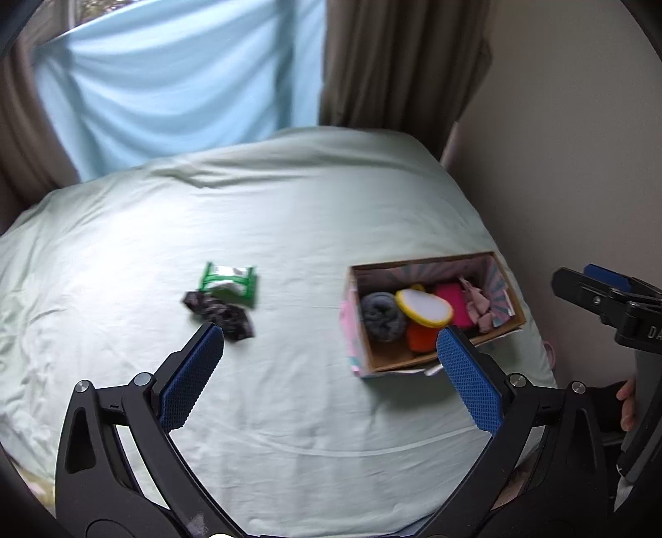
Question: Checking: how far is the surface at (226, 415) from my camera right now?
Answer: 307 mm

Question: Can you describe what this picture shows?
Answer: A robot-style gripper is held over a bed with a pale sheet, where a box of colourful items sits to the right of a green pack and a dark crumpled item.

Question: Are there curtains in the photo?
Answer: Yes, there are curtains at the far side of the bed.

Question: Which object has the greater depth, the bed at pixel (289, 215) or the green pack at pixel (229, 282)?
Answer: The bed

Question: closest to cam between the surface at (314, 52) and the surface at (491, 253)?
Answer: The surface at (491, 253)

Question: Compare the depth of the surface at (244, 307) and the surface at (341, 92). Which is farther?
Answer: The surface at (341, 92)

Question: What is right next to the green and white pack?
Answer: A dark, crumpled item.

